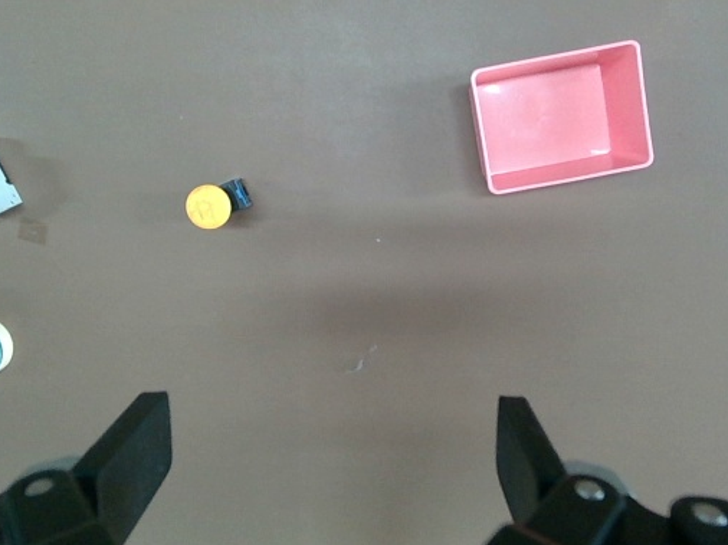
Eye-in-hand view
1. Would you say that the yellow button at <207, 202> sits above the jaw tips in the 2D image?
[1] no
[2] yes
[2] yes
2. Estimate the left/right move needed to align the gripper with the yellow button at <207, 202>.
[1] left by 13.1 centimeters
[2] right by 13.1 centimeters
[1] left by 13.1 centimeters
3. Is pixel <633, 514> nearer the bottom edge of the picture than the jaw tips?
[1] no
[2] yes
[2] yes
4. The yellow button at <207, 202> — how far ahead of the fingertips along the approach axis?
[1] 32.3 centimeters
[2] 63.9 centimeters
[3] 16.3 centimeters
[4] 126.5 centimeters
[1] 32.3 centimeters
